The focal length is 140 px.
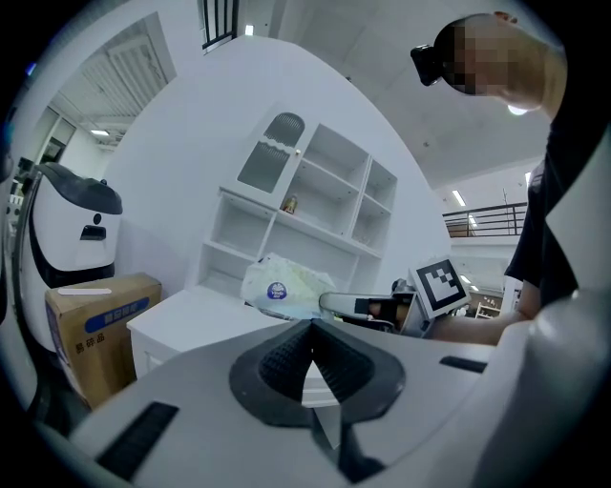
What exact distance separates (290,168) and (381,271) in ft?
2.65

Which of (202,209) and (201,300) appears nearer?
(201,300)

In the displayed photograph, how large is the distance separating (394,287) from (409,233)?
4.471ft

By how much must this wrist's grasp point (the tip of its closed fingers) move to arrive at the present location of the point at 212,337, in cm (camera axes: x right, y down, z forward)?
(-30.5, 23.8, 24.7)

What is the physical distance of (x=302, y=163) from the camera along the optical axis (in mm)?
729

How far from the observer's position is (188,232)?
29.43 inches

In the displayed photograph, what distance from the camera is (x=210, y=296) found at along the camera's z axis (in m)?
0.58

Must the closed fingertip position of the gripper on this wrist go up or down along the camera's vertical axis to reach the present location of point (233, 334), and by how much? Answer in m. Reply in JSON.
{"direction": "down", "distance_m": 0.259}

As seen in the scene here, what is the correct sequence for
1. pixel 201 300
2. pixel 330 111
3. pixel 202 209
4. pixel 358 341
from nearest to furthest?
pixel 358 341
pixel 201 300
pixel 202 209
pixel 330 111

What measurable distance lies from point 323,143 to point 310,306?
1.04 metres

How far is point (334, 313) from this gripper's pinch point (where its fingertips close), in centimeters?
10.3

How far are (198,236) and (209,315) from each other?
0.54 m

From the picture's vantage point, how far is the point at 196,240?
0.76 m

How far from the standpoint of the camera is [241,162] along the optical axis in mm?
599

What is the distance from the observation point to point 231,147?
2.668 ft

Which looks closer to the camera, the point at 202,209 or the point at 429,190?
the point at 202,209

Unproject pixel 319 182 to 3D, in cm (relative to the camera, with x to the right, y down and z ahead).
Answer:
(7.6, -39.5, 86.1)

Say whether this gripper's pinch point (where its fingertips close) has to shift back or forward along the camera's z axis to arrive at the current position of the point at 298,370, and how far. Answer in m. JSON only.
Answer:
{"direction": "back", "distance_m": 0.028}

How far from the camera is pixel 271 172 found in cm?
64.6

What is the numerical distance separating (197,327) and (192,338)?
6.1 centimetres

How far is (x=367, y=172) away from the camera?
826 mm

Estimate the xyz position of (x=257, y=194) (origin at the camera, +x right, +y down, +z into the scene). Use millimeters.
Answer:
(-230, -231, 623)

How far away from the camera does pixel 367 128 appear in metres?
1.14

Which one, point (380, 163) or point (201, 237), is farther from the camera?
point (380, 163)

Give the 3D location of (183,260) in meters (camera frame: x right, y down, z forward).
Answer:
(-0.772, 0.098, 0.738)

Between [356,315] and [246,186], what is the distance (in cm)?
66.4

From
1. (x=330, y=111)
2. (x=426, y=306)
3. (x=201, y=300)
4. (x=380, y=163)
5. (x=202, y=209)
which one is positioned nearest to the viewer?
(x=426, y=306)
